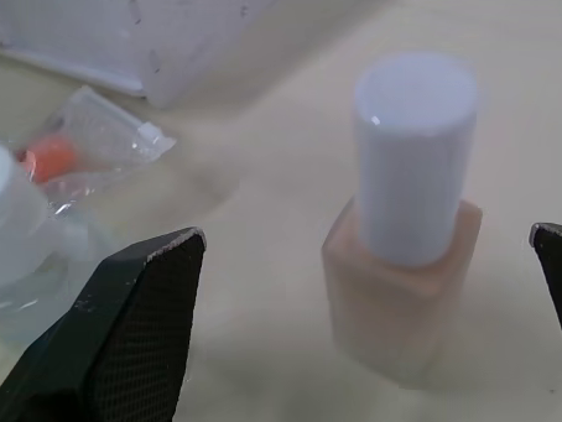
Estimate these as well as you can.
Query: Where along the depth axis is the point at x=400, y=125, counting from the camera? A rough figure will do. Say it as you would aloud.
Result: nine centimetres
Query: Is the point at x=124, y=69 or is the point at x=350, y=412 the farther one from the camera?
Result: the point at x=124, y=69
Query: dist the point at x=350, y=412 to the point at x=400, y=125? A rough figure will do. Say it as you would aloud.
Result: eleven centimetres
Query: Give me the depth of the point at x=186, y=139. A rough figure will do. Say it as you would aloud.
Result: twenty-seven centimetres
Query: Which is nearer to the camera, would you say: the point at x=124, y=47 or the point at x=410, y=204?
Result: the point at x=410, y=204
